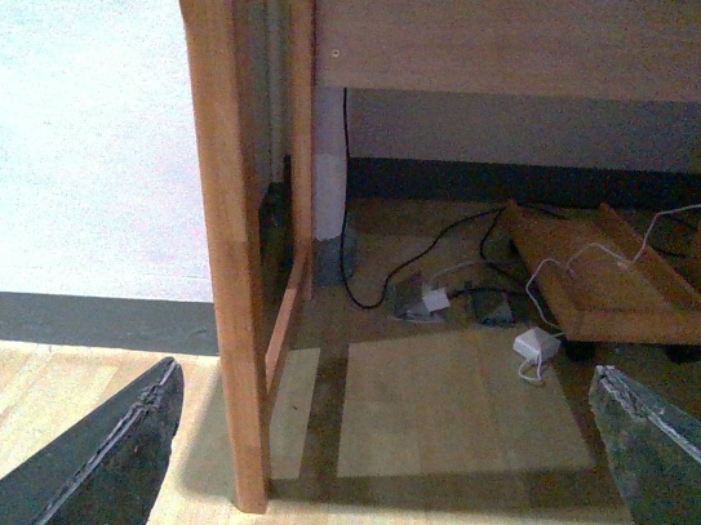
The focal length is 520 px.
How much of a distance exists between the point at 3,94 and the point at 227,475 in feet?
1.926

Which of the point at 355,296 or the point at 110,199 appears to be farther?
the point at 355,296

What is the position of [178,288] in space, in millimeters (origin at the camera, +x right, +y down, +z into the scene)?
(-285, 43, 847)

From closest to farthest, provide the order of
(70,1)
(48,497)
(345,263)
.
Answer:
1. (48,497)
2. (70,1)
3. (345,263)

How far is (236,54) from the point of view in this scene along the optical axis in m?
0.359

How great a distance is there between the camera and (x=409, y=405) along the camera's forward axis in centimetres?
77.6

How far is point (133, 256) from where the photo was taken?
0.813 metres

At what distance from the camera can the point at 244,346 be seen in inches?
19.44

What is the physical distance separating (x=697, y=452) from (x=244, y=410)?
50.7cm

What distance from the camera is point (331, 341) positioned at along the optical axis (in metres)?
0.890

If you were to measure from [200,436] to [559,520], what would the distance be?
47.2 cm

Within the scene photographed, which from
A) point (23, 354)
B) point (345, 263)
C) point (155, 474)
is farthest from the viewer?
point (345, 263)

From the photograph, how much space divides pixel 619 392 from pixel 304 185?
2.708 feet

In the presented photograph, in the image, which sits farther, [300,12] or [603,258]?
[603,258]

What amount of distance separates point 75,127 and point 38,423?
0.426m

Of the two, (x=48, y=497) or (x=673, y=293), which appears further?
(x=673, y=293)

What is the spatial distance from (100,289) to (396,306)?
52.5 centimetres

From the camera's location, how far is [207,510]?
0.613 meters

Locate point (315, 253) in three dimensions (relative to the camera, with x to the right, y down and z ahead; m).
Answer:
(-0.069, -0.017, 1.011)

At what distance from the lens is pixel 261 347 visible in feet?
1.691

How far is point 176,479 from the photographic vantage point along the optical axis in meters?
0.647

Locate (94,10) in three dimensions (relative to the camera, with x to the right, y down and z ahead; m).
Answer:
(-0.311, -0.306, 0.620)

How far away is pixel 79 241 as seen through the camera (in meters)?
0.803
